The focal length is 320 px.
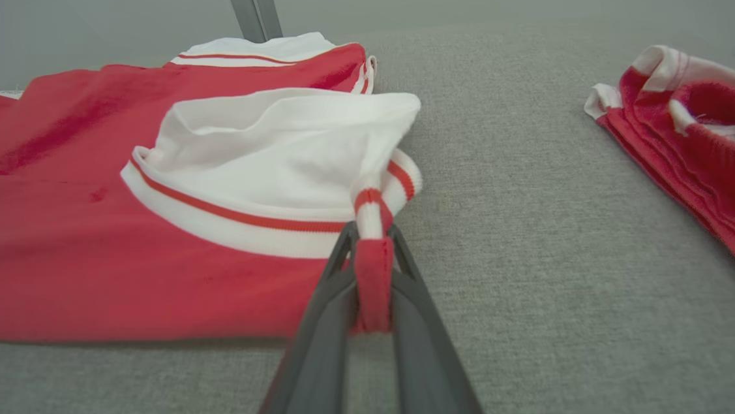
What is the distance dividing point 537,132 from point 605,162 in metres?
0.037

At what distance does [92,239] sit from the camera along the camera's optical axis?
0.137 m

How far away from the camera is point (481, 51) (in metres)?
0.262

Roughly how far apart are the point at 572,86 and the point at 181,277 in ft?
0.834

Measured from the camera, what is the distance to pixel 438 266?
0.438 ft

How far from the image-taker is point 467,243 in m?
0.140

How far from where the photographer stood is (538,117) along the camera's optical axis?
0.193 m

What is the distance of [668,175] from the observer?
15.0cm

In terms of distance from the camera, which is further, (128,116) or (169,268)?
(128,116)

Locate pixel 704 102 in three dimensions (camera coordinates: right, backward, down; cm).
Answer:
(17.1, -15.9, -5.3)

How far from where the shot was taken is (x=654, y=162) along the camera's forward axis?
15.5 cm

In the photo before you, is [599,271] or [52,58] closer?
[599,271]

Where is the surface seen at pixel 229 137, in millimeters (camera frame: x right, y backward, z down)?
(-68, -155, -34)

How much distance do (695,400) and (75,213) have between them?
0.850 ft

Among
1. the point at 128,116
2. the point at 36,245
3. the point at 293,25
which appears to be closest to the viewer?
the point at 36,245

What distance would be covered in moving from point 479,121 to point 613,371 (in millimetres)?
138

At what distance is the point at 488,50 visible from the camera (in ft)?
0.864
